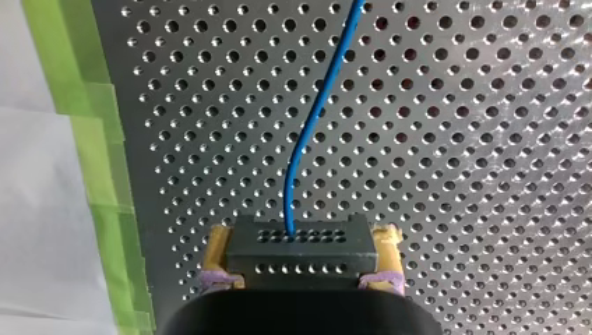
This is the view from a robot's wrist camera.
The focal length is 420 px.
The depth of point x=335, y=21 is 276 mm.
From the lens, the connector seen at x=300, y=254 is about 111 mm away.
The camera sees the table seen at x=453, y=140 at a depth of 311 mm.
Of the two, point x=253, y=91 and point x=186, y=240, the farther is point x=186, y=240.
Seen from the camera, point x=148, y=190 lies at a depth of 353 mm.
